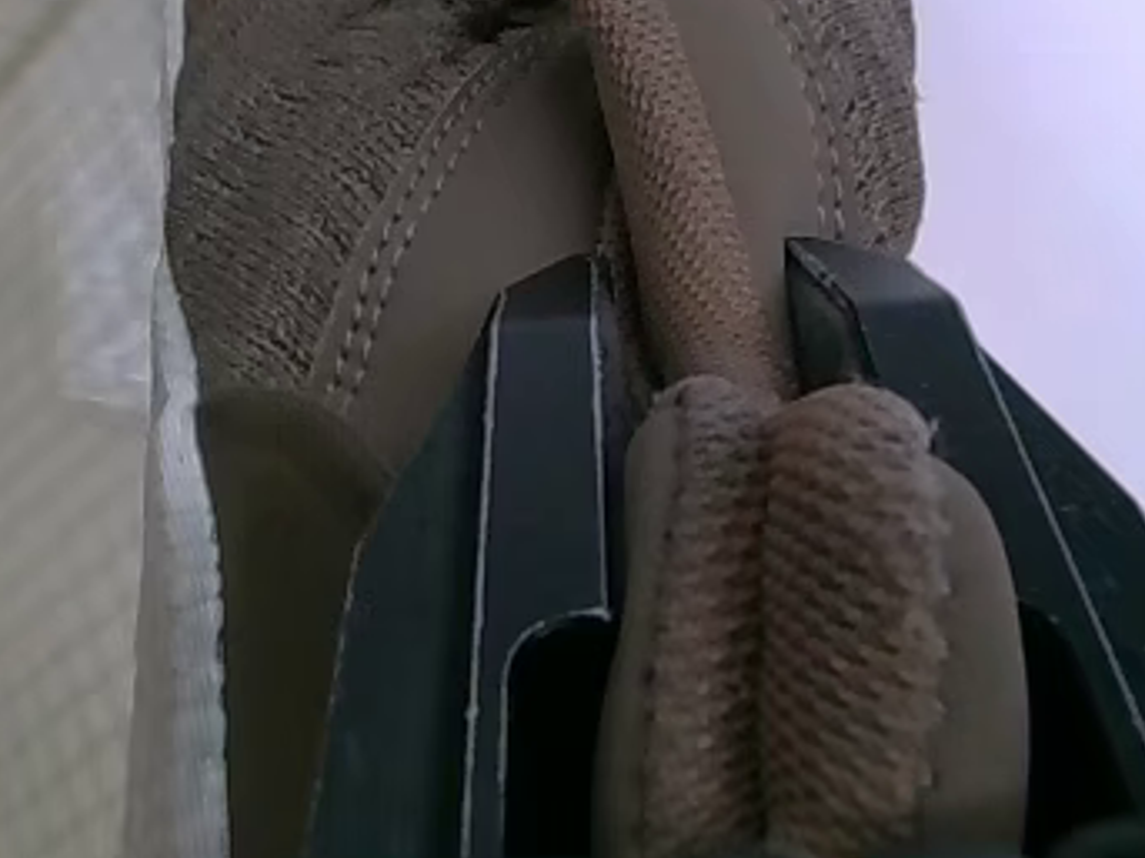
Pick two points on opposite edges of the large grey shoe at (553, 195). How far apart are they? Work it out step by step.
True size ≈ 7.1 cm
Edges: (168, 237), (914, 157)
Size in pixels = √((914 - 168)² + (237 - 157)²) = 750 px
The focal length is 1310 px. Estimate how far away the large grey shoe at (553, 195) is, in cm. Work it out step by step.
Distance from the camera = focal length × true size / size in pixels = 1310 × 7.1 / 750 = 12.4 cm
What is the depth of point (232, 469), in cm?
10.1
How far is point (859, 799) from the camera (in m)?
0.057
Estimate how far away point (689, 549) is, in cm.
6.4
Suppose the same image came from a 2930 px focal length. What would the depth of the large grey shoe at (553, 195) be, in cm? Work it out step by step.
Distance from the camera = focal length × true size / size in pixels = 2930 × 7.1 / 750 = 27.7 cm
